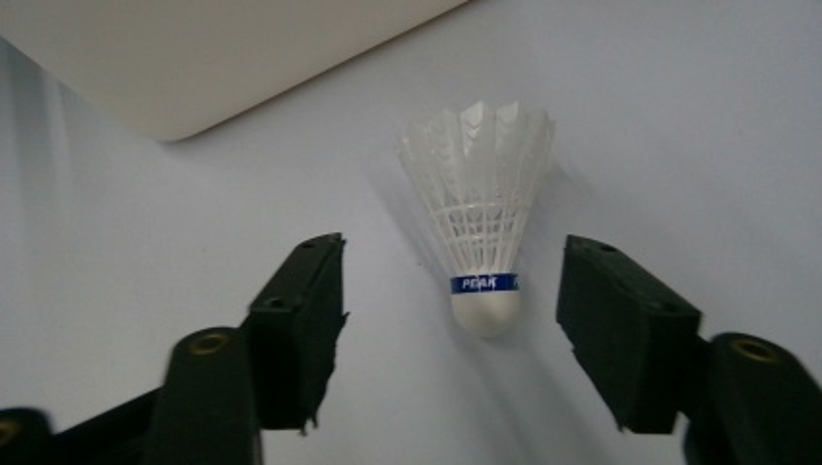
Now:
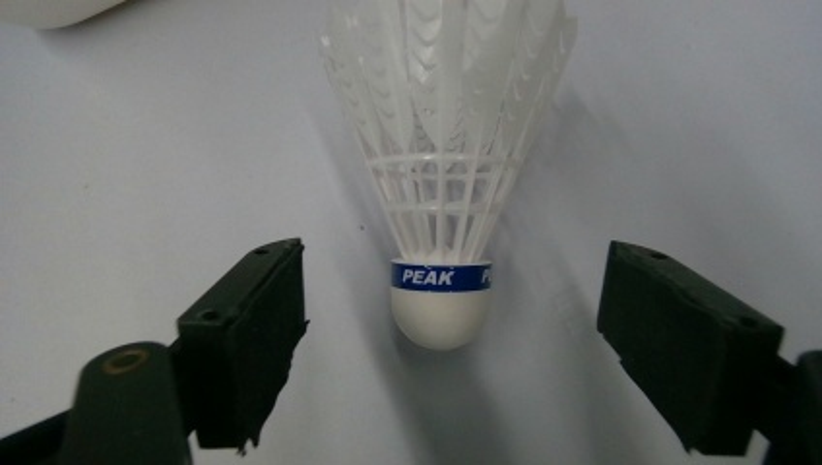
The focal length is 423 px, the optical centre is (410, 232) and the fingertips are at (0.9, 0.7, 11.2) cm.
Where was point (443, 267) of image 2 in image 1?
[488, 275]
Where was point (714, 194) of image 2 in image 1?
[663, 226]
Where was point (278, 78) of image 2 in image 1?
[348, 165]
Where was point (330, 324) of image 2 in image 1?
[403, 332]
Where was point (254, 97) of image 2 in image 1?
[331, 179]
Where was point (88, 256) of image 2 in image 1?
[208, 301]
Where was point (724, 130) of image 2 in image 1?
[663, 185]
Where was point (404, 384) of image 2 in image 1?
[463, 371]
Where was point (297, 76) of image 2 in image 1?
[363, 163]
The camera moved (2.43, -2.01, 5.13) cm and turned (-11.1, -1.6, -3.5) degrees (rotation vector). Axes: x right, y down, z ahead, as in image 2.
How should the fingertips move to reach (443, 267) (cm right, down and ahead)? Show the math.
Same point in image 1: (488, 275)
Lens distortion: small
Corrected for the turn = (488, 275) rotated by (11.1, 1.6, 3.5) degrees = (500, 198)
Shift in y = 198 - 267 = -69 px
Pixels from centre = 198 - 232 = -34 px
Depth = (focal length * move down - pixels from centre * move ahead) / shift = (423 * (-2.01) - (-34) * 5.13) / (-69) = (-850.23 - (-174.42)) / (-69) = -675.81 / (-69) = 9.8 cm
Right of the camera = (x - centre x) * depth / focal length = (443 - 410) * 9.8 / 423 = 0.8 cm
Down from the camera = (y - centre y) * depth / focal length = (267 - 232) * 9.8 / 423 = 0.8 cm
Offset = (right, down, depth) - fingertips = (0.8, 0.8, 9.8) - (0.9, 0.7, 11.2) = (-0.1, 0.1, -1.4) cm
Between the fingers? yes
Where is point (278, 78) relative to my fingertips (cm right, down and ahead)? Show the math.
Same point in image 1: (348, 165)
Lens distortion: small
Corrected for the turn = (348, 165) rotated by (11.1, 1.6, 3.5) degrees = (364, 74)
Shift in x = 364 - 278 = 86 px
Pixels from centre = 364 - 410 = -46 px
Depth = (focal length * move right - pixels from centre * move ahead) / shift = (423 * 2.43 - (-46) * 5.13) / 86 = (1027.89 - (-235.98)) / 86 = 1263.87 / 86 = 14.7 cm
Right of the camera = (x - centre x) * depth / focal length = (278 - 410) * 14.7 / 423 = -4.6 cm
Down from the camera = (y - centre y) * depth / focal length = (78 - 232) * 14.7 / 423 = -5.4 cm
Offset = (right, down, depth) - fingertips = (-4.6, -5.4, 14.7) - (0.9, 0.7, 11.2) = (-5.5, -6.1, 3.5) cm
Between the fingers? no
